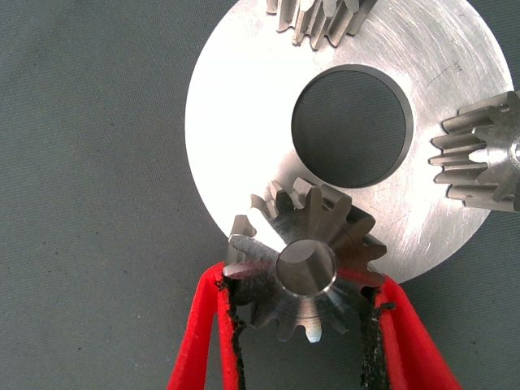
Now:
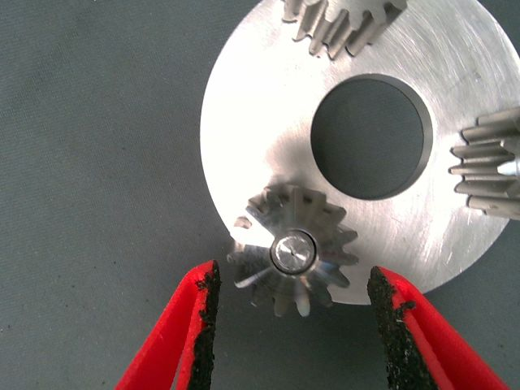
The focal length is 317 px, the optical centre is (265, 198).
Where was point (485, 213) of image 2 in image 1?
[464, 204]
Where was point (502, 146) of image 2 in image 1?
[473, 134]
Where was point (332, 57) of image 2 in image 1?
[314, 47]
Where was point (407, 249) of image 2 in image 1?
[385, 238]
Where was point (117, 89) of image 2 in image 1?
[109, 68]
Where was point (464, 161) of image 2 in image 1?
[444, 151]
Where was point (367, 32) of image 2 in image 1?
[344, 21]
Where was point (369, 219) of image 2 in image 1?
hidden
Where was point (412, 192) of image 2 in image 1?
[391, 181]
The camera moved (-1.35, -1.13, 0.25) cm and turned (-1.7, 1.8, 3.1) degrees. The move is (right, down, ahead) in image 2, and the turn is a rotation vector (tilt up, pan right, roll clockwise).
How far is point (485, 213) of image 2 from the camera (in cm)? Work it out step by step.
Match in image 1: (464, 204)
Lens distortion: small
Without the rotation = (464, 204) rotated by (1.7, -1.8, -3.1) degrees = (450, 184)
Parallax in x = 450 - 485 = -35 px
Pixels from centre = 450 - 265 = 185 px
Depth = (focal length * move right - pixels from centre * move ahead) / parallax = (317 * (-1.35) - 185 * 0.25) / (-35) = (-427.95 - 46.25) / (-35) = -474.2 / (-35) = 13.5 cm
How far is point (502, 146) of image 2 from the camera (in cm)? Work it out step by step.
Match in image 1: (473, 134)
Lens distortion: small
Without the rotation = (473, 134) rotated by (1.7, -1.8, -3.1) degrees = (456, 115)
Parallax in x = 456 - 502 = -46 px
Pixels from centre = 456 - 265 = 191 px
Depth = (focal length * move right - pixels from centre * move ahead) / parallax = (317 * (-1.35) - 191 * 0.25) / (-46) = (-427.95 - 47.75) / (-46) = -475.7 / (-46) = 10.3 cm
